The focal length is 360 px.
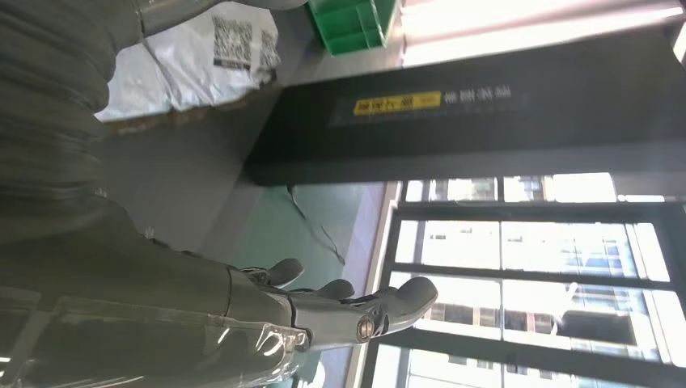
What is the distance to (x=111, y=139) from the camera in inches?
10.30

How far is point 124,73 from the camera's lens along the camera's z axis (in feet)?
0.867

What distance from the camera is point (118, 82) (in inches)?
10.30
